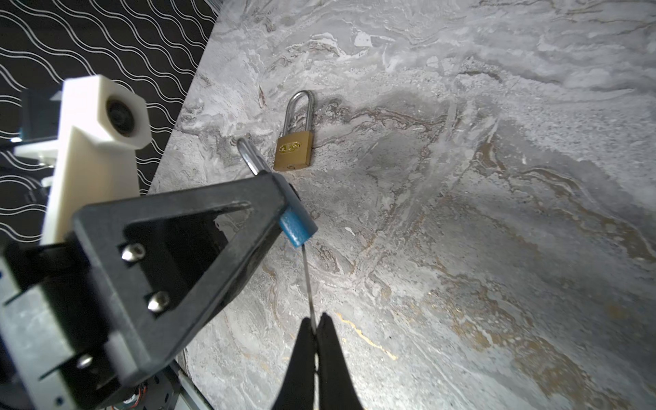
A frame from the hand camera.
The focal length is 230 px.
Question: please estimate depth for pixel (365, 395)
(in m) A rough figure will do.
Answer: Somewhere near 0.20 m.

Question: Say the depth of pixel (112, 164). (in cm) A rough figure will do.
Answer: 13 cm.

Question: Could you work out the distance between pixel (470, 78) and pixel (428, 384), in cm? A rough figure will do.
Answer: 26 cm

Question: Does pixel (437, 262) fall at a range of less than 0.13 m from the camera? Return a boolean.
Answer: False

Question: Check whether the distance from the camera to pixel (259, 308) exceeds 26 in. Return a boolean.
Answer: False

